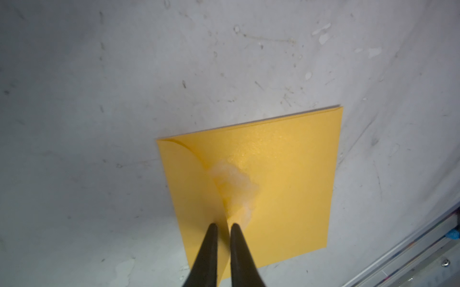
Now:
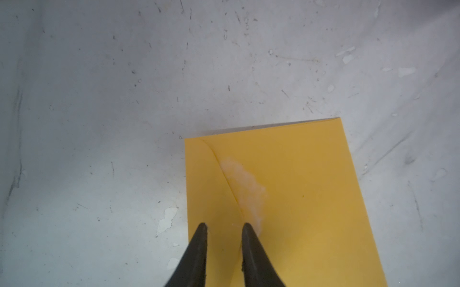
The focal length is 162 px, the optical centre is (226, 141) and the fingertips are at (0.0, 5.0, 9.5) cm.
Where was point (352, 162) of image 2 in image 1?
[336, 154]
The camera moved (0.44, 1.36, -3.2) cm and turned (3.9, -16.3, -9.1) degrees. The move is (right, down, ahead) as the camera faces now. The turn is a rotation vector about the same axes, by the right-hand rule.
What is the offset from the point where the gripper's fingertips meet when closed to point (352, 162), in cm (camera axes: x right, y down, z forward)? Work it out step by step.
In image 1: (336, 154)
Lens distortion: small
Without the rotation = (336, 154) rotated by (-3.9, 16.3, 9.1) degrees = (418, 198)
Shift in x = 418 - 352 = 66 px
Pixels from centre = 418 - 226 = 192 px
Depth = (focal length * move right - pixels from centre * move ahead) / shift = (162 * 0.44 - 192 * (-3.2)) / 66 = (71.28 - (-614.4)) / 66 = 685.68 / 66 = 10.4 cm
Right of the camera = (x - centre x) * depth / focal length = (352 - 226) * 10.4 / 162 = 8.1 cm
Down from the camera = (y - centre y) * depth / focal length = (162 - 141) * 10.4 / 162 = 1.3 cm
From the fingertips = (right, down, depth) - fingertips = (8.1, 1.3, 10.4) - (0.0, 5.0, 9.5) = (8.1, -3.7, 0.9) cm
If I closed now, would that point be between the fingertips? no
